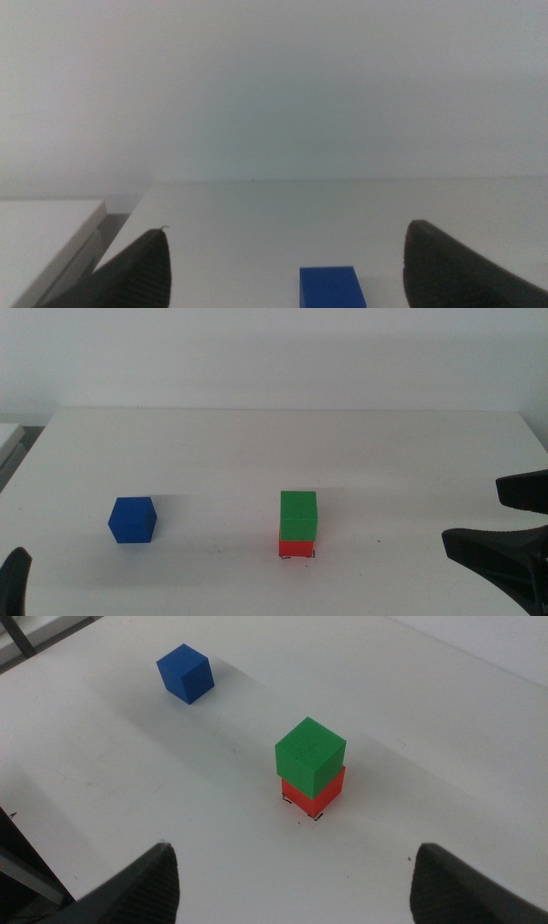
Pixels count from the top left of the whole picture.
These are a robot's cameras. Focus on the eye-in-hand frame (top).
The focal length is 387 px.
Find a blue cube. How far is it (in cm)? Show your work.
Position in the image: (332, 287)
Edges: (300, 287), (359, 287)
Apparent span = 359 - 300 = 59 px
True span ≈ 5.2 cm
Depth = focal length × true span / apparent span = 387 × 5.2 / 59 = 34.1 cm
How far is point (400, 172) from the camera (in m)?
0.651
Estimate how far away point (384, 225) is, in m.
0.526
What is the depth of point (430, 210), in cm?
55.8
